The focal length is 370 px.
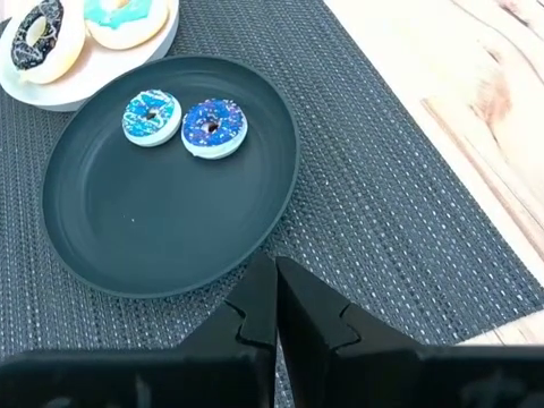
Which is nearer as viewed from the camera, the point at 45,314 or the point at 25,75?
the point at 45,314

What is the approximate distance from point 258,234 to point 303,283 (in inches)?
6.05

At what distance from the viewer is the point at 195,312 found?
23.8 cm

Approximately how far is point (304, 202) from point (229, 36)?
0.597 feet

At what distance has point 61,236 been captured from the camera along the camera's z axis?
0.25 metres

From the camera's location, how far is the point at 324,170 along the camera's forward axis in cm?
26.8

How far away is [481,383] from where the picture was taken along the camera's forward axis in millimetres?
38

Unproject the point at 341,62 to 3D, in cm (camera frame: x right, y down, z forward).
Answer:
(5.6, -11.5, 30.6)

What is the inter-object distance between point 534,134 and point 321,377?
263 mm

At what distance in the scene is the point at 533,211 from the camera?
0.778 ft

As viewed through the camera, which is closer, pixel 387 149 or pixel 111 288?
pixel 111 288

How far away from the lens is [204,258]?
0.792 feet

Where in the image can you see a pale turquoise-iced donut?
(127,17)

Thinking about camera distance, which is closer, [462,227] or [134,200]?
[462,227]

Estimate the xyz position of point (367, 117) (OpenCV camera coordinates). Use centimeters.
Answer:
(7.0, -6.4, 28.1)

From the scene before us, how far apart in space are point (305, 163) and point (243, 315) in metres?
0.21

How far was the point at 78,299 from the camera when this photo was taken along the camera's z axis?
25.3 centimetres

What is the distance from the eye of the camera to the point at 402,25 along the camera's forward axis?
1.027ft
